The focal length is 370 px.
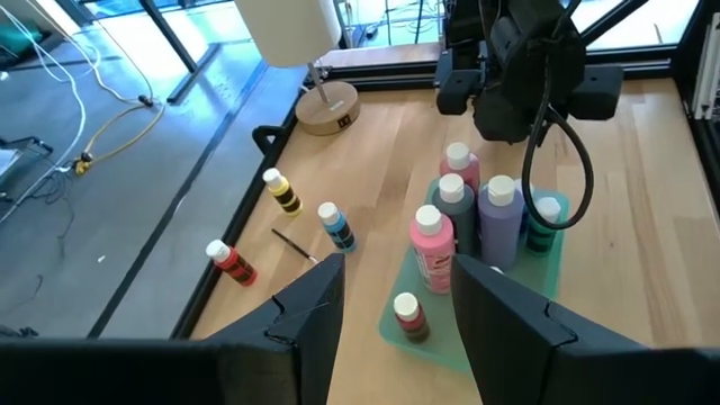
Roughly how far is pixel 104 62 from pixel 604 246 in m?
4.401

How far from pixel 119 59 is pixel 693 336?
435.4 centimetres

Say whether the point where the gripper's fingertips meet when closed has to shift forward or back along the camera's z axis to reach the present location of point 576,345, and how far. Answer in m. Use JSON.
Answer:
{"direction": "back", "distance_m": 0.052}

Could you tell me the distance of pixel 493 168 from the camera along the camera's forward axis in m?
0.612

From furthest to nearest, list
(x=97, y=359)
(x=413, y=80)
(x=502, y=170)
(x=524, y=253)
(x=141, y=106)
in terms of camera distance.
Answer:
(x=141, y=106) > (x=413, y=80) > (x=502, y=170) > (x=524, y=253) > (x=97, y=359)

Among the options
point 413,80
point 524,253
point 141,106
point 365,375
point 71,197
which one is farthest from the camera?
point 141,106

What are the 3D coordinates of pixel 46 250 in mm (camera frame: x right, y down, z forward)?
(-1852, 258, 2105)

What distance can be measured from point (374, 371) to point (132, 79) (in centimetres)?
360.0

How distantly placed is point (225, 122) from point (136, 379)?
262.6 centimetres

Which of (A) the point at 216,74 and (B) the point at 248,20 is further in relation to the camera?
(A) the point at 216,74

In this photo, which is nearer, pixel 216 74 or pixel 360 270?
pixel 360 270

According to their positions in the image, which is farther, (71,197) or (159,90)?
(159,90)

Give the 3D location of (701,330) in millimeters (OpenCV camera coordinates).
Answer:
(381, 140, 407)

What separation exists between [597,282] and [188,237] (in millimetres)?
1860

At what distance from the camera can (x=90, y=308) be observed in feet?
5.773

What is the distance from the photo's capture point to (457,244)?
0.467 metres

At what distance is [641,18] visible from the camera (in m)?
0.734

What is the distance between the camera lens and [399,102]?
774mm

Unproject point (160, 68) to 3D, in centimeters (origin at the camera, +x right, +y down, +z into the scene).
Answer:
(-176.0, -119.8, 312.8)

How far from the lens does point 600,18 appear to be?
590 millimetres

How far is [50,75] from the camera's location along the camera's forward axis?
3.623 metres

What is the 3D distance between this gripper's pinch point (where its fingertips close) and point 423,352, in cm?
40.0

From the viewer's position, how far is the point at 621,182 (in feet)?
1.759

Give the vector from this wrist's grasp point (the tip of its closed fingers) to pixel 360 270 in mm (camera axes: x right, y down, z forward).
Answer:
(-14, 80, 452)

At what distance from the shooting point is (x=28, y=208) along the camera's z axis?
240.8 cm

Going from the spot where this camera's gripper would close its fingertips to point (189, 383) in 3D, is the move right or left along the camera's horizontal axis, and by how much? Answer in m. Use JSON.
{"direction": "left", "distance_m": 0.027}

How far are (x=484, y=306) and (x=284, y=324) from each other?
0.146ft
